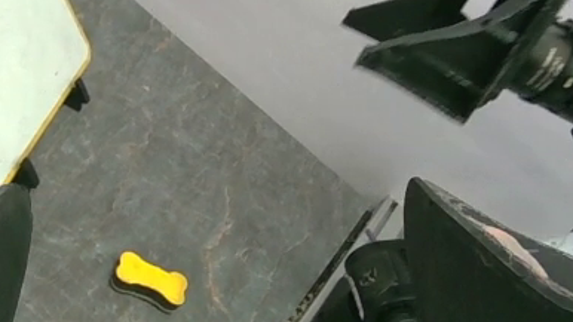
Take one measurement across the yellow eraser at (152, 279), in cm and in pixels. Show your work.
Real size ≈ 7.1 cm
Endpoints: (116, 267), (184, 291)
Apparent size = √((184 − 116)² + (291 − 267)²) = 72 px
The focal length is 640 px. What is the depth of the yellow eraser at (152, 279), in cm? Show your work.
Depth = focal length × real size ÷ apparent size = 640 × 7.1 ÷ 72 = 63.1 cm
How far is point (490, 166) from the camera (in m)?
0.862
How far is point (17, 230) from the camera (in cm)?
13.6
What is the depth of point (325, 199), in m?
0.877
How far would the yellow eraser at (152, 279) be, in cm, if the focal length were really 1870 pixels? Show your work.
Depth = focal length × real size ÷ apparent size = 1870 × 7.1 ÷ 72 = 184.4 cm
